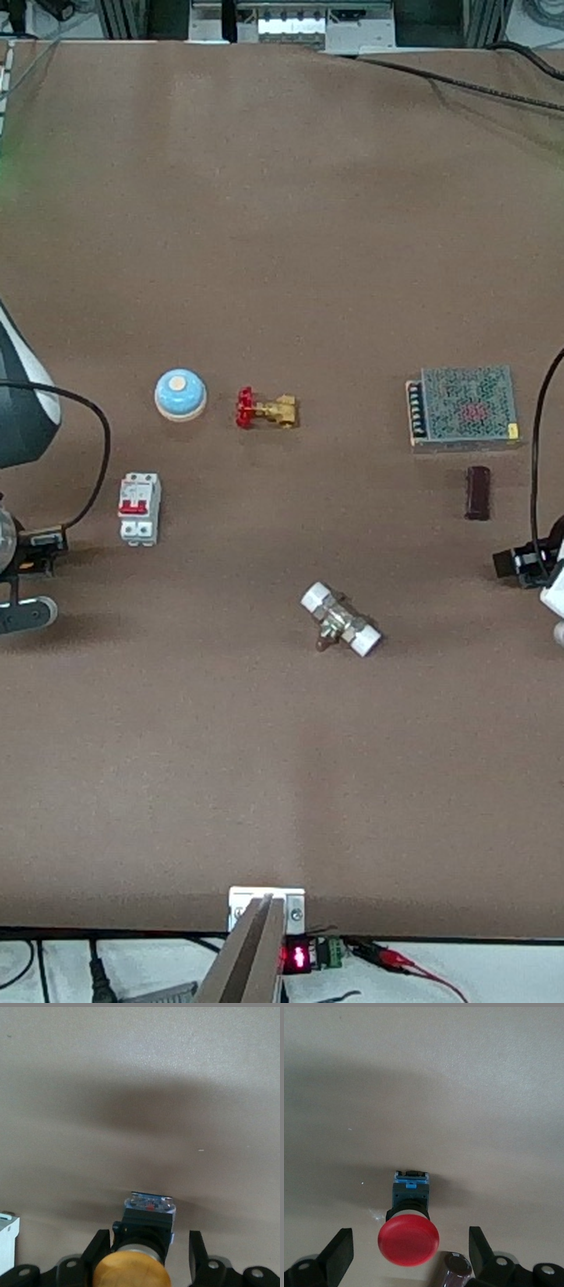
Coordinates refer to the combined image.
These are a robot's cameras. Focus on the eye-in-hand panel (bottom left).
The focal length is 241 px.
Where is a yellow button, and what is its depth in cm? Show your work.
Location: (132, 1280)
Edge pixels: (93, 1277), (169, 1277)
Apparent size = 169 - 93 = 76 px
Real size ≈ 3.6 cm
Distance = focal length * real size / apparent size = 241 * 3.6 / 76 = 11.4 cm
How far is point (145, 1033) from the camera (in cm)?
15.2
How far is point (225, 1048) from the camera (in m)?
0.15
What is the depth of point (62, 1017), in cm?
15.0
